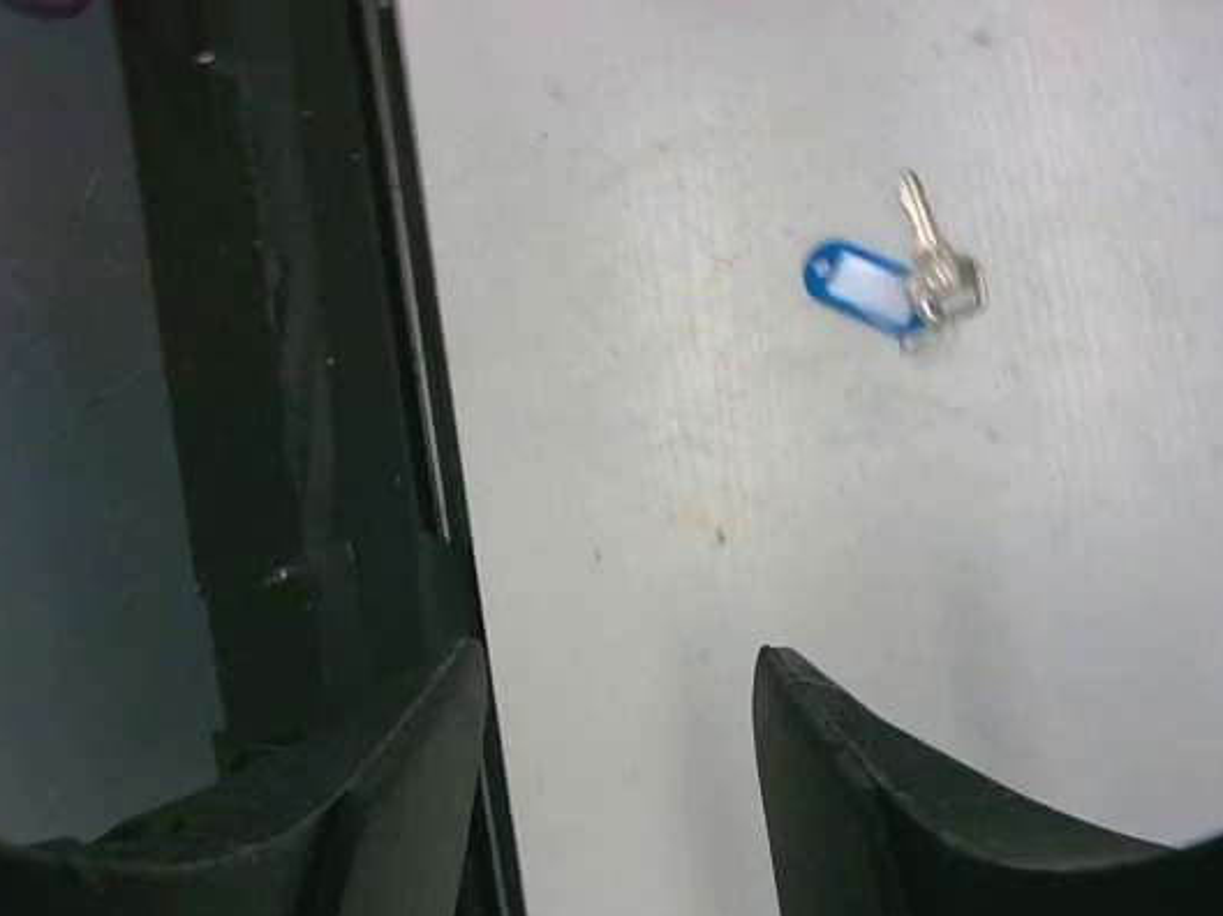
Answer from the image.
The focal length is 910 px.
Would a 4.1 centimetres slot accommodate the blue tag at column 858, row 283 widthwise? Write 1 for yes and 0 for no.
1

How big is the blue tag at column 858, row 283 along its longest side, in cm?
3.9 centimetres.

